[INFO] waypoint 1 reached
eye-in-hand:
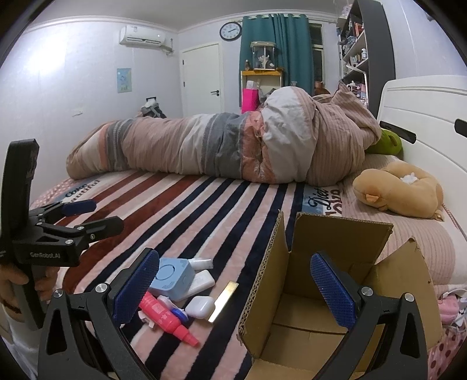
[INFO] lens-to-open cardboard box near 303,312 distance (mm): 240
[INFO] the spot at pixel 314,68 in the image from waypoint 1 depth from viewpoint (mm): 2025
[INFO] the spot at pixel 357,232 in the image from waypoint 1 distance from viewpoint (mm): 174
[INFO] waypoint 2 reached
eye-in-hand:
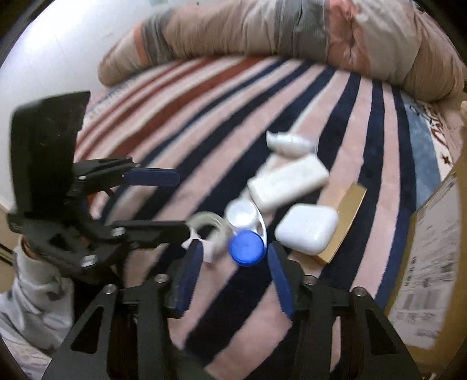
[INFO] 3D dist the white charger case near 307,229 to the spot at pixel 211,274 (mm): 89
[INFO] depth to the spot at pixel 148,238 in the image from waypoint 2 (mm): 102
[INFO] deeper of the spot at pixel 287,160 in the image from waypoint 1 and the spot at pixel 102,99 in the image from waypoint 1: spot at pixel 102,99 in the image from waypoint 1
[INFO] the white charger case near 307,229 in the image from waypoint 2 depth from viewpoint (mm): 127
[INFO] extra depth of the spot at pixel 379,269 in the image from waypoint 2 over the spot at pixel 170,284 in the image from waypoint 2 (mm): 44
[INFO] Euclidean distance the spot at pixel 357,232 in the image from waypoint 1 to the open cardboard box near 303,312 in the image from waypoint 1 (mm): 165
